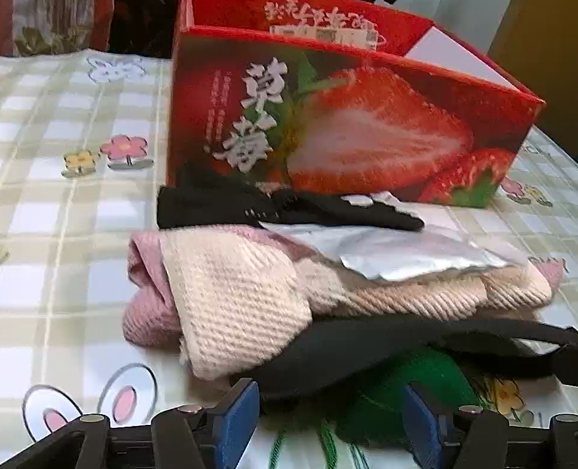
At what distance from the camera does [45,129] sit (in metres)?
0.371

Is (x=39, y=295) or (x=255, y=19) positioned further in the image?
(x=255, y=19)

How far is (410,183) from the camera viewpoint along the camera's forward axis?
14.87 inches

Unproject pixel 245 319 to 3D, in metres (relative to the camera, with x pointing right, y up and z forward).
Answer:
(-0.020, -0.038, 0.198)

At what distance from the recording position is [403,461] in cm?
20.8

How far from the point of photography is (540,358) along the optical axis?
0.868ft

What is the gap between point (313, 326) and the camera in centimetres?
21.4

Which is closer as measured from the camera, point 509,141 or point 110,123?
point 509,141

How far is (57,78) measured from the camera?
1.485 feet

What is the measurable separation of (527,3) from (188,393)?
879 mm

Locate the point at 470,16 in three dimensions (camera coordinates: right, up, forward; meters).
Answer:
(0.467, 0.601, 1.024)

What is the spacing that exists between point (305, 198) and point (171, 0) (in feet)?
3.243

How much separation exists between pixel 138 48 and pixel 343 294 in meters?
1.134

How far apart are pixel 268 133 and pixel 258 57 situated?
6.0 cm

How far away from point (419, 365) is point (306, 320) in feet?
0.192

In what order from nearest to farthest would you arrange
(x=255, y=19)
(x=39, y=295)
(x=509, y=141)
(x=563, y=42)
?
(x=39, y=295) < (x=509, y=141) < (x=255, y=19) < (x=563, y=42)

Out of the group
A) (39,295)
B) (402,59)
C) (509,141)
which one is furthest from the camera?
(509,141)

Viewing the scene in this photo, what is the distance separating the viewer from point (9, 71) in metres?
0.459

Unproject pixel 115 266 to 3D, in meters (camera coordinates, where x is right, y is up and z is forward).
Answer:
(-0.112, -0.018, 0.270)

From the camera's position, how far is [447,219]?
15.37 inches

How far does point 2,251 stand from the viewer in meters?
0.256

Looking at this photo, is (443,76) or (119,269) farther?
(443,76)

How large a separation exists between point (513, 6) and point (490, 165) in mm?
601
